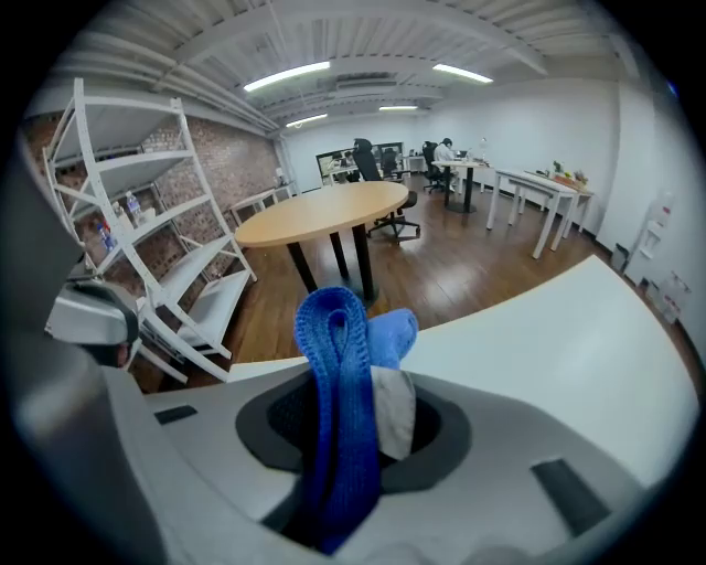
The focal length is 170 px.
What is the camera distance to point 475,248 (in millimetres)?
1489

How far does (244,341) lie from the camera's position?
1142mm

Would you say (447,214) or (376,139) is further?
(376,139)

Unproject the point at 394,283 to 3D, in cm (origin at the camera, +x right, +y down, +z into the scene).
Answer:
(33.1, 2.0, 132.6)

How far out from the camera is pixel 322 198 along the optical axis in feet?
3.012

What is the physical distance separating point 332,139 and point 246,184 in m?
3.781

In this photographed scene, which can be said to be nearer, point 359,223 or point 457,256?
point 359,223

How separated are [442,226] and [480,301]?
1.287 m

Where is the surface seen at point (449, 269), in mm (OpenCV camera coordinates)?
(836, -94, 1331)

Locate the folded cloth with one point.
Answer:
(342, 375)

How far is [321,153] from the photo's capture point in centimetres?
509.9

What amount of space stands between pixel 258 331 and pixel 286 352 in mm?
362

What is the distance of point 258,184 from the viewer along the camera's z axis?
345.9 cm

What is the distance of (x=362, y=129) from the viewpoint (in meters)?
4.514

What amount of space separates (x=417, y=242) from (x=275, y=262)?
176.4cm

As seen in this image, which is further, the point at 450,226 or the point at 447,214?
the point at 447,214

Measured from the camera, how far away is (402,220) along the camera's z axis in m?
2.061

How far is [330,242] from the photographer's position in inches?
82.99
